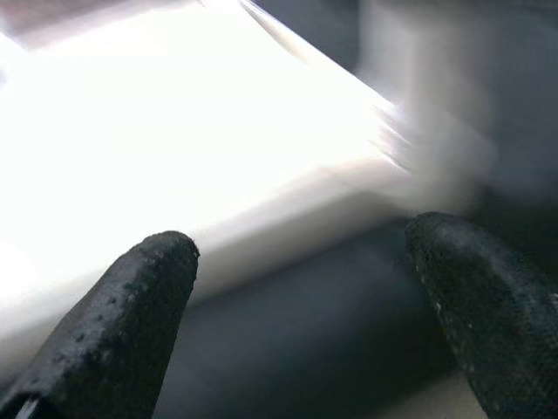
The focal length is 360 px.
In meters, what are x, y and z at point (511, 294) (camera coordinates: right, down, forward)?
(0.042, 0.016, 0.065)

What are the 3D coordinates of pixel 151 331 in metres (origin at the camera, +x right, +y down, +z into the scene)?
(-0.025, 0.024, 0.071)

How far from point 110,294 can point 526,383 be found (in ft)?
0.241

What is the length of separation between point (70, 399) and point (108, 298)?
0.055ft

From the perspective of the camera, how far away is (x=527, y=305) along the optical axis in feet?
0.203

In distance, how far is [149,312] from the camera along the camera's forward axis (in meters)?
0.069

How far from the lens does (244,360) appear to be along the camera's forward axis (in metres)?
0.197

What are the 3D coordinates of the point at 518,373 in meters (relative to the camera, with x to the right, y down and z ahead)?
(0.041, 0.029, 0.061)

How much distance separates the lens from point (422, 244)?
0.094 metres

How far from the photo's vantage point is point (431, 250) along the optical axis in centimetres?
8.9

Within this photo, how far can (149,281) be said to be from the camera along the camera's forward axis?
70mm

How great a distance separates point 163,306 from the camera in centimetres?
7.6

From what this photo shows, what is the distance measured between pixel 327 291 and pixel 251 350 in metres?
0.054

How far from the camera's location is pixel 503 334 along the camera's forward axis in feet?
0.213

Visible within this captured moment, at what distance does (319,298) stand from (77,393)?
0.163m

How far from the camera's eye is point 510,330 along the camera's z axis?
63 millimetres

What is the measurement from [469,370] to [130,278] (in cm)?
7.2
